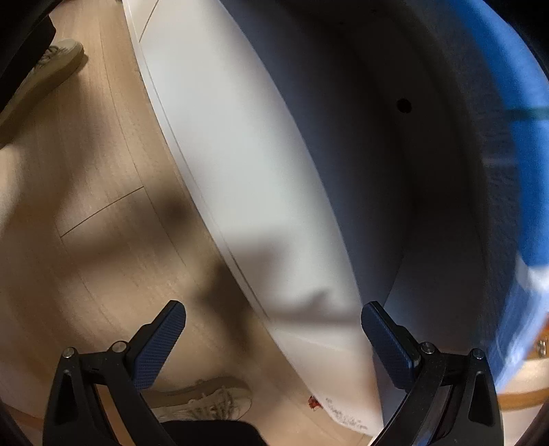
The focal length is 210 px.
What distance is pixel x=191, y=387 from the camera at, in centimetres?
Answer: Roughly 31.9 cm.
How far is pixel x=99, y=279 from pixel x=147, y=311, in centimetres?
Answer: Roughly 9.6 cm.
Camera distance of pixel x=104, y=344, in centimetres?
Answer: Roughly 23.4 cm.
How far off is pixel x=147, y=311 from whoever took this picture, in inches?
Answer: Roughly 11.5 in.
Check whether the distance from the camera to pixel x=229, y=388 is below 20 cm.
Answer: No.
